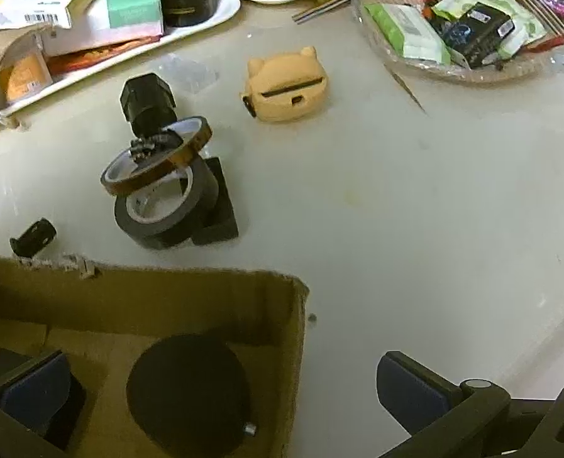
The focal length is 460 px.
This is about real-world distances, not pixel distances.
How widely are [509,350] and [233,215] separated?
0.691ft

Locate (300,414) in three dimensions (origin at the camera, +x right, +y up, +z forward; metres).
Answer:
(0.012, -0.102, 0.248)

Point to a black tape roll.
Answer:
(165, 207)

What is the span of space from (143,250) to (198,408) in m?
0.15

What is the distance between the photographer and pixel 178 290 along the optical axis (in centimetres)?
22.5

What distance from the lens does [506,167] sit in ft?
1.19

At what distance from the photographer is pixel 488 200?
34.0cm

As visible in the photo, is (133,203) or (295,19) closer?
(133,203)

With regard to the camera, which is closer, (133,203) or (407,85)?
(133,203)

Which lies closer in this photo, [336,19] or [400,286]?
[400,286]

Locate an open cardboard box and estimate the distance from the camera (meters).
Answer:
(105, 288), 0.230 meters

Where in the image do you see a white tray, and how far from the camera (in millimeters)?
(225,9), 510 millimeters

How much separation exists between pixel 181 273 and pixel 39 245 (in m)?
0.15

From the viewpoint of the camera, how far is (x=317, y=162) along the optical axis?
0.37 metres

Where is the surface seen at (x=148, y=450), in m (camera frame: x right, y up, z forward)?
(-0.069, -0.119, 0.225)

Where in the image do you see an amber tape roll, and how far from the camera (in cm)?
(156,156), 32.6 cm

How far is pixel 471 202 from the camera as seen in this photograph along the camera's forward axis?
340mm

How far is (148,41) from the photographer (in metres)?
0.46

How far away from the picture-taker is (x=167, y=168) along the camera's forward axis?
0.30 metres

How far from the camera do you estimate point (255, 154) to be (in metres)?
0.37

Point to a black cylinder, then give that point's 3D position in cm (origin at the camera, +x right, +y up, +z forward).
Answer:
(149, 103), at (-10.4, 10.1, 35.8)

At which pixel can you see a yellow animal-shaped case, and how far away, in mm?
(288, 87), 366 mm

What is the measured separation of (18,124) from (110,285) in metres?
0.27
